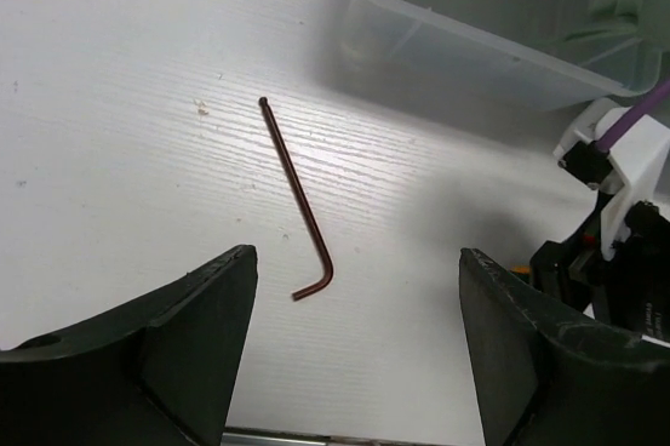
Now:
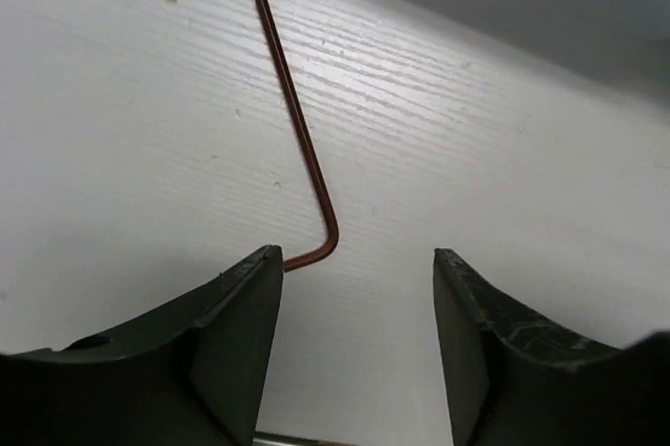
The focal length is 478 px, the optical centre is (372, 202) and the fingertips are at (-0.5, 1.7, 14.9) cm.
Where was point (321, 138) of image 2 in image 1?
[314, 200]
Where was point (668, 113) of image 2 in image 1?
[556, 161]
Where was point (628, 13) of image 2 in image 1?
[519, 97]
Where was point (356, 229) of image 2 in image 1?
[346, 265]
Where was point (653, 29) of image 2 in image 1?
[539, 105]
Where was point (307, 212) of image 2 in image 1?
[308, 255]
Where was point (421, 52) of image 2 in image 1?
[379, 134]
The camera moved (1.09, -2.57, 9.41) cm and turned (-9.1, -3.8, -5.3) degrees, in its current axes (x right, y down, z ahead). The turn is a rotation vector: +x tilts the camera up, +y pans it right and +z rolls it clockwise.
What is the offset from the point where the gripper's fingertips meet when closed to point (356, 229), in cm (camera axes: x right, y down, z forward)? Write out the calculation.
Same point in image 1: (346, 265)
Lens distortion: small
Without the rotation = (346, 265) rotated by (9.1, 3.8, 5.3) degrees = (376, 188)
Disparity in y = 188 − 229 = -41 px
Pixels from centre = 188 − 202 = -14 px
Depth = (focal length × move down − pixels from centre × move ahead) / disparity = (478 × (-2.57) − (-14) × 9.41) / (-41) = (-1228.46 − (-131.74)) / (-41) = -1096.72 / (-41) = 26.7 cm
Right of the camera = (x − centre x) × depth / focal length = (356 − 372) × 26.7 / 478 = -0.9 cm
Down from the camera = (y − centre y) × depth / focal length = (229 − 202) × 26.7 / 478 = 1.5 cm
Offset = (right, down, depth) − fingertips = (-0.9, 1.5, 26.7) − (-0.5, 1.7, 14.9) = (-0.4, -0.2, 11.8) cm
Between the fingers? no
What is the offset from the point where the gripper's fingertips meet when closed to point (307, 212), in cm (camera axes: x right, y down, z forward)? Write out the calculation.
Same point in image 1: (308, 255)
Lens distortion: small
Without the rotation = (308, 255) rotated by (9.1, 3.8, 5.3) degrees = (339, 174)
Disparity in y = 174 − 212 = -38 px
Pixels from centre = 174 − 202 = -28 px
Depth = (focal length × move down − pixels from centre × move ahead) / disparity = (478 × (-2.57) − (-28) × 9.41) / (-38) = (-1228.46 − (-263.48)) / (-38) = -964.98 / (-38) = 25.4 cm
Right of the camera = (x − centre x) × depth / focal length = (307 − 372) × 25.4 / 478 = -3.5 cm
Down from the camera = (y − centre y) × depth / focal length = (212 − 202) × 25.4 / 478 = 0.5 cm
Offset = (right, down, depth) − fingertips = (-3.5, 0.5, 25.4) − (-0.5, 1.7, 14.9) = (-3.0, -1.2, 10.5) cm
Between the fingers? no
